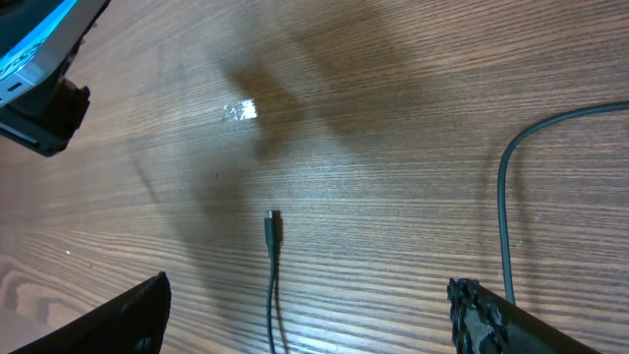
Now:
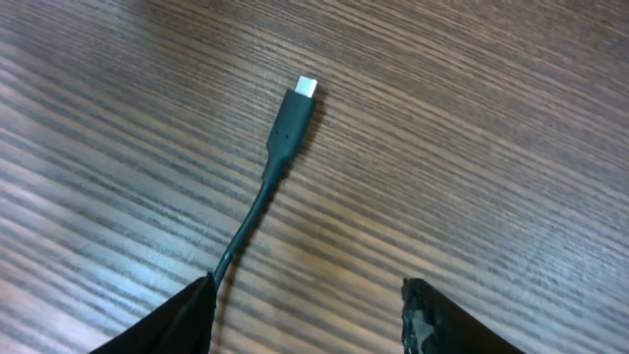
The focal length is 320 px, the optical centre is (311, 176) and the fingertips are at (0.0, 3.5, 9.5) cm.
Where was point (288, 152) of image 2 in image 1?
[272, 242]
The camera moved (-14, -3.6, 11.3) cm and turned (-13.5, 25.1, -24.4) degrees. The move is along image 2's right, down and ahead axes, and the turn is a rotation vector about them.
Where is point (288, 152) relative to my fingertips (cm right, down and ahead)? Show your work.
Match in image 1: (272, 242)
Lens distortion: small
With the camera's turn undone = (272, 242) rotated by (13.5, -25.1, 24.4) degrees = (104, 113)
Shift in x = 104 − 288 = -184 px
Pixels from centre = 104 − 311 = -207 px
Depth = (focal length × move right − pixels from centre × move ahead) / shift = (320 × (-14) − (-207) × 11.3) / (-184) = (-4480 − (-2339.1)) / (-184) = -2140.9 / (-184) = 11.6 cm
Right of the camera = (x − centre x) × depth / focal length = (288 − 311) × 11.6 / 320 = -0.8 cm
Down from the camera = (y − centre y) × depth / focal length = (152 − 176) × 11.6 / 320 = -0.9 cm
Offset = (right, down, depth) − fingertips = (-0.8, -0.9, 11.6) − (0.0, 3.5, 9.5) = (-0.8, -4.4, 2.1) cm
Would closing now pinch that exact spot? no
